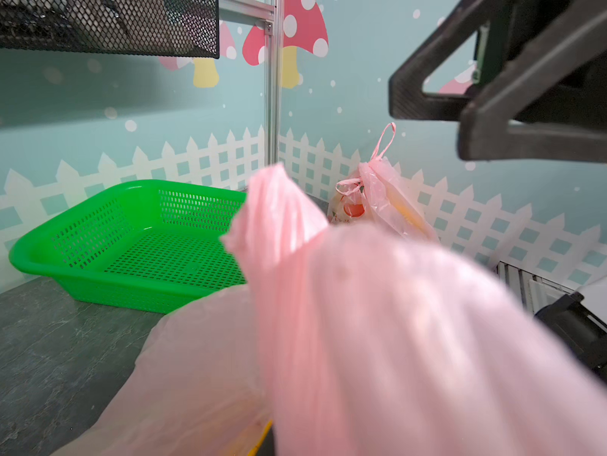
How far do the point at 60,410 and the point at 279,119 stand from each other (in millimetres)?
764

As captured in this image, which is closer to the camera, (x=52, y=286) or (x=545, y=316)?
(x=545, y=316)

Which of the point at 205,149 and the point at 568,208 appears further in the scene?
the point at 205,149

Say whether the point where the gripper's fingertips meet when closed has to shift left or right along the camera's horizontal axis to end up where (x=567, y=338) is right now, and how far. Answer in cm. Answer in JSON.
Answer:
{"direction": "right", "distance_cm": 30.8}

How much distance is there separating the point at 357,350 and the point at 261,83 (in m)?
0.840

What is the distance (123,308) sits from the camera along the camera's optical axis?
1.403ft

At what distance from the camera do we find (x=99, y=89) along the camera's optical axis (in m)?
0.481

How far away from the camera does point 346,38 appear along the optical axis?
61.7cm

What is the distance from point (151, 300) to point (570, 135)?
454mm

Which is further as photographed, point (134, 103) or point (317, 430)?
point (134, 103)

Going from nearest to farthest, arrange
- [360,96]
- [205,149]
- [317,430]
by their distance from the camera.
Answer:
[317,430] → [360,96] → [205,149]

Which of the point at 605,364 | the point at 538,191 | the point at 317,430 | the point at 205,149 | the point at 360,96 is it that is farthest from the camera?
the point at 205,149

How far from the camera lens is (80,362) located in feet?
1.173

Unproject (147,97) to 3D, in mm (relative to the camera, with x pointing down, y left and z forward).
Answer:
(-252, 318, 546)

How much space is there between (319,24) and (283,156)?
37.2 centimetres

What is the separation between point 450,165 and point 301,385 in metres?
0.648

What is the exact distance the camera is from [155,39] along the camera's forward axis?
1.203ft

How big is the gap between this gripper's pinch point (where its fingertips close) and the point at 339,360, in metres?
0.036

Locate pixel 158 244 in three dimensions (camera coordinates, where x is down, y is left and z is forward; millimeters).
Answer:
(30, 295, 552)

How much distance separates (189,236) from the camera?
0.577m

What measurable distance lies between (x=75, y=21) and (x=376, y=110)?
562 mm

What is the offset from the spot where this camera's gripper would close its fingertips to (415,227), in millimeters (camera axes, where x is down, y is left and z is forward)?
(-49, -219, 399)

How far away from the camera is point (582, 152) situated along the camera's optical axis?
0.251 ft

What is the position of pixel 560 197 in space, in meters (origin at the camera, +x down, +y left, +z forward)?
(-0.058, -0.532, 0.481)

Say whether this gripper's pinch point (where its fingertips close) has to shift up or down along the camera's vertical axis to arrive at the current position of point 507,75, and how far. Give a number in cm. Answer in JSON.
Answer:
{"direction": "up", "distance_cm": 8.7}

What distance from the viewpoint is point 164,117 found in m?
0.584

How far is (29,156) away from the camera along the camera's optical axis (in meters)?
0.442
